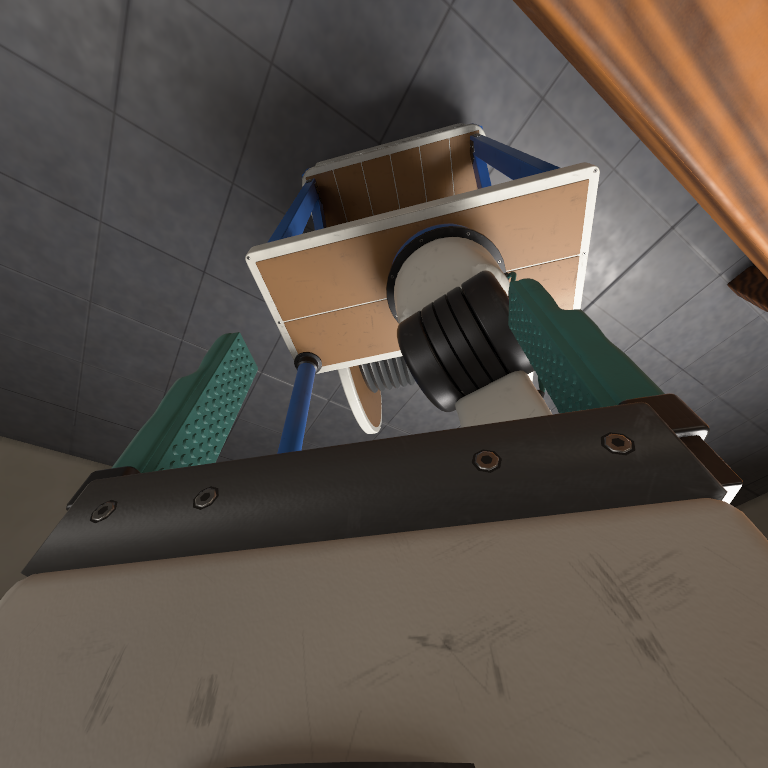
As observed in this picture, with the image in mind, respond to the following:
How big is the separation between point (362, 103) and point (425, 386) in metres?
1.103

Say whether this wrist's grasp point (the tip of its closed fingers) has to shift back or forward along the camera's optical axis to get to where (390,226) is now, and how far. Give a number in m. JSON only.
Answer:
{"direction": "forward", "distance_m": 0.371}

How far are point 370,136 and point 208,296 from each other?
0.862 m

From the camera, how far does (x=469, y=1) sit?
37.56 inches

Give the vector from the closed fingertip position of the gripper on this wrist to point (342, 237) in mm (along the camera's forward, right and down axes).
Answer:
(378, -57, -193)

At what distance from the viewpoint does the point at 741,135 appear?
500 mm

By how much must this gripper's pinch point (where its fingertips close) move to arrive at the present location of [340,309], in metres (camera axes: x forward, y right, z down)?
(0.453, -0.069, -0.102)

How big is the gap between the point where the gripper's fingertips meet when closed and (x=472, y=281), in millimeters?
271

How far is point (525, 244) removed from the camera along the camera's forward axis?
54.4 cm

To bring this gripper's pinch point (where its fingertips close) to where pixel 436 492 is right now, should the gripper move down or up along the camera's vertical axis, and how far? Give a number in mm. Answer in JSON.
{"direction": "down", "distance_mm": 41}

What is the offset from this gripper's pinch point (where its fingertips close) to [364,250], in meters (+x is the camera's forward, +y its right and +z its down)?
(0.390, -0.025, -0.178)

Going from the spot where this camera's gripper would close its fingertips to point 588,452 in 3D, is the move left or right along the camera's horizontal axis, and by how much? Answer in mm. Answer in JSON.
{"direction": "right", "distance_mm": 37}

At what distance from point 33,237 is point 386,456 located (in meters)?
1.844

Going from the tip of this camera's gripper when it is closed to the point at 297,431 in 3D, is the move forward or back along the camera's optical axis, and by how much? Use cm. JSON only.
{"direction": "forward", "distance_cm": 37.0}

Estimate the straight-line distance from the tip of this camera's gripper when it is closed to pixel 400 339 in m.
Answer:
0.256

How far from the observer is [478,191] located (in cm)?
51.0

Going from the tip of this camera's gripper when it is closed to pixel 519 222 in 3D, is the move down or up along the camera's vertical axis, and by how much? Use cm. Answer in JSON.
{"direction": "up", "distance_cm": 21.3}

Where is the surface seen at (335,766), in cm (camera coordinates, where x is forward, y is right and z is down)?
(3.1, -0.4, 3.4)

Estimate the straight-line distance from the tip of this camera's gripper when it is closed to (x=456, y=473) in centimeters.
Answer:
10.1

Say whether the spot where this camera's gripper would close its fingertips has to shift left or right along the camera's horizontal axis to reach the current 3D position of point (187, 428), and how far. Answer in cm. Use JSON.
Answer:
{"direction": "left", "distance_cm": 5.5}
